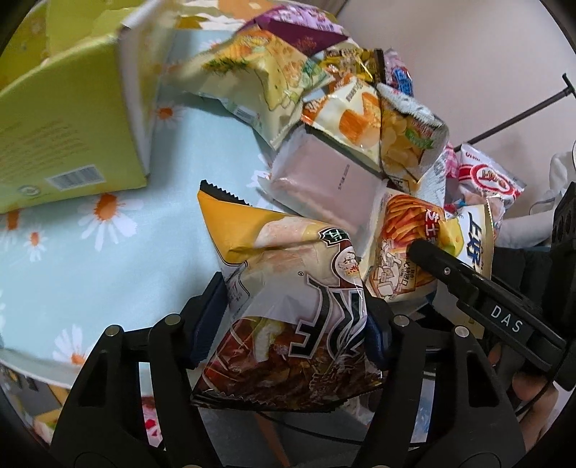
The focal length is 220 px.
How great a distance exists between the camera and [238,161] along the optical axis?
17.8cm

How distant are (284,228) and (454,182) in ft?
0.822

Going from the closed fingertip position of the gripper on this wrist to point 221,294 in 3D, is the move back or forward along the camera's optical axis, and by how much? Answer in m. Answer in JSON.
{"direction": "back", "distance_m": 0.033}

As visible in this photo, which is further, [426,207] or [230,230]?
[426,207]

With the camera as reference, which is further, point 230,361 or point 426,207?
point 426,207

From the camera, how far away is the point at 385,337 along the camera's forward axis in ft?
0.219

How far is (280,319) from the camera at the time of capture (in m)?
0.072

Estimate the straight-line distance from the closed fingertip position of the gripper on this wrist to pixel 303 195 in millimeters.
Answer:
57

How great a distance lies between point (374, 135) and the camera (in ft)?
0.596

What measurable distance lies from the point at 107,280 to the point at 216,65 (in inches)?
6.98

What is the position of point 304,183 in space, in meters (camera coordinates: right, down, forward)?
(0.011, -0.026, 0.148)

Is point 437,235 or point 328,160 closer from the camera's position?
point 437,235

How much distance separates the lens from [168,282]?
0.131m

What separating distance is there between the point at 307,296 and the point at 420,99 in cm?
95.1

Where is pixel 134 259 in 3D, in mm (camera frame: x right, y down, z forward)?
(-107, 25, 126)

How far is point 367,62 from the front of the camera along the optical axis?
0.209m

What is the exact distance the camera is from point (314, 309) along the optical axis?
0.074 meters

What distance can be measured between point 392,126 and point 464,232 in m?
0.109

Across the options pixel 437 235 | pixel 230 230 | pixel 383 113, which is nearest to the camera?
pixel 230 230

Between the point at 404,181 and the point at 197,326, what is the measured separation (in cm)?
17.5

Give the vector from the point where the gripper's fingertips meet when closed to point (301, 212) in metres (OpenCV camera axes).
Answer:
(0.010, -0.042, 0.026)

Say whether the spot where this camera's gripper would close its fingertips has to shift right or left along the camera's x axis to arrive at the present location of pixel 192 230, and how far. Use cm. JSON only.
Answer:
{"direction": "left", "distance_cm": 6.8}

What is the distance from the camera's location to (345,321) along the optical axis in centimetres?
7.5

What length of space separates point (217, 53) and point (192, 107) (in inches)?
2.46

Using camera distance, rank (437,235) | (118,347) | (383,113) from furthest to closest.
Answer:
(383,113) > (437,235) > (118,347)

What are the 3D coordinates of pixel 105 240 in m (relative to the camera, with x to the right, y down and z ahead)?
(-0.132, 0.013, 0.120)

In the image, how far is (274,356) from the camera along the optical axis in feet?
0.223
